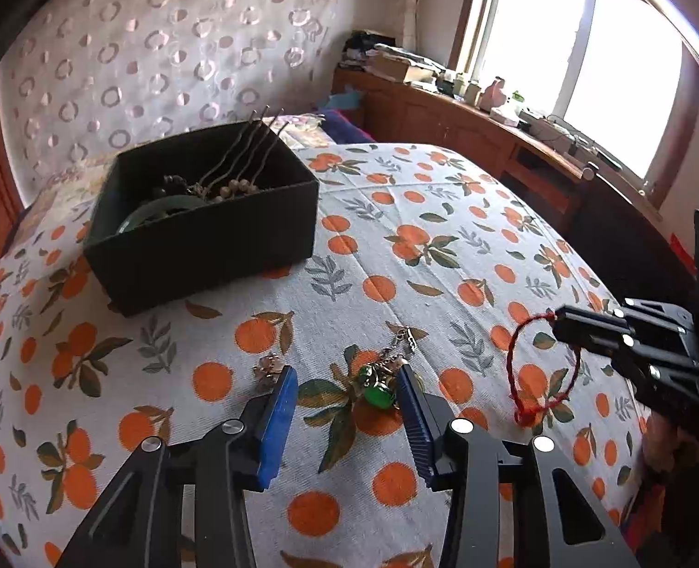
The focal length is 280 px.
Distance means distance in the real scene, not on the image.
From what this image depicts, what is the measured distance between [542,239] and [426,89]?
5.003ft

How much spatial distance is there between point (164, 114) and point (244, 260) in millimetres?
1992

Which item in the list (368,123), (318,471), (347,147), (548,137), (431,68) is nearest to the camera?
(318,471)

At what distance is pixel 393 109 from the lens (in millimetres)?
1486

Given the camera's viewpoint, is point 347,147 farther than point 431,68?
No

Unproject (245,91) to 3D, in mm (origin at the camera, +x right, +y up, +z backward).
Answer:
(-707, 1350, -1543)

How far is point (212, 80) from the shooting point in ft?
4.45

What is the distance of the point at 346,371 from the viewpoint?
0.14 meters

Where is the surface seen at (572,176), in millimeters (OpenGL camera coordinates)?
(885, 447, -809)

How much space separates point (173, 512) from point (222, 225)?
122mm

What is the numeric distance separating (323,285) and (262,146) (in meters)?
0.12

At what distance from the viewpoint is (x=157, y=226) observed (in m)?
0.11

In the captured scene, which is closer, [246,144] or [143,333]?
[143,333]

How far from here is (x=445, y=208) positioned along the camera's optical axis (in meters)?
0.26

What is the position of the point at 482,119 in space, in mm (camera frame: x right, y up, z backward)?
(623, 783, -1066)

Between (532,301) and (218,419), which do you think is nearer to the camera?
(218,419)

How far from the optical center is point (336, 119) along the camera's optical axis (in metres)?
1.19

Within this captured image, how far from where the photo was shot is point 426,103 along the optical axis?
1287 mm

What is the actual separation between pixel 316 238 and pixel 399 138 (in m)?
1.63

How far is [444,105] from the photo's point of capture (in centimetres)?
120.5

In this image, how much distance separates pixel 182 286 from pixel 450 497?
17.6 centimetres

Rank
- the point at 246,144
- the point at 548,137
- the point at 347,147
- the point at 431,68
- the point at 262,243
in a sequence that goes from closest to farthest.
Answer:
the point at 262,243
the point at 246,144
the point at 347,147
the point at 548,137
the point at 431,68

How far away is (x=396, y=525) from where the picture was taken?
0.09m
